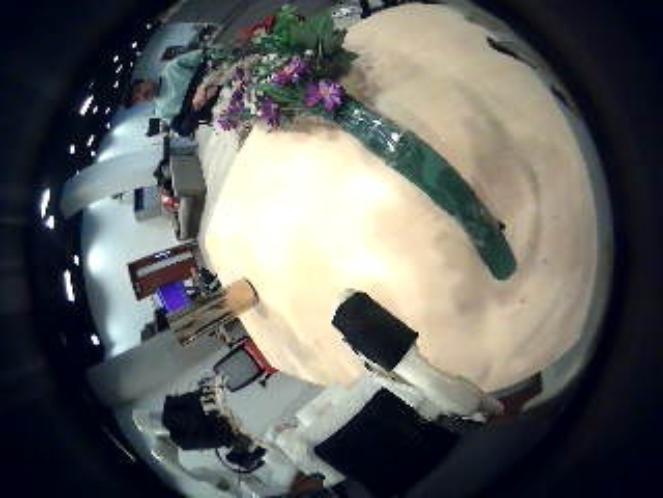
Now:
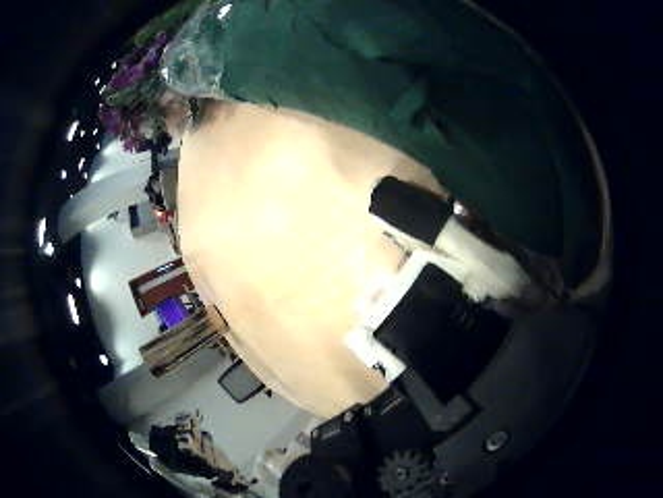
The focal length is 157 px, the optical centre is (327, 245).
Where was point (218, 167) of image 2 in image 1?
[313, 167]
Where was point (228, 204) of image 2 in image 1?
[319, 192]
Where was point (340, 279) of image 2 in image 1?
[395, 233]
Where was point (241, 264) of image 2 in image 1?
[318, 232]
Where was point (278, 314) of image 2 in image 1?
[343, 265]
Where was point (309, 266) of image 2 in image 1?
[379, 228]
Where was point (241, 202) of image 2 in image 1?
[335, 192]
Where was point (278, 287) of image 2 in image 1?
[351, 244]
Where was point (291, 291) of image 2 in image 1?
[361, 245]
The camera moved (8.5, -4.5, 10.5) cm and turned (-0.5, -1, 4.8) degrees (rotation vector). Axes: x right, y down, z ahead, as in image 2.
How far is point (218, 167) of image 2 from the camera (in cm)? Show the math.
Match in image 1: (313, 167)
Lens distortion: too large to triangulate
Depth by eye ≈ 13.3 cm
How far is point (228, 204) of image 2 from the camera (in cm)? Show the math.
Match in image 1: (319, 192)
Lens distortion: too large to triangulate
Depth by eye ≈ 14.0 cm
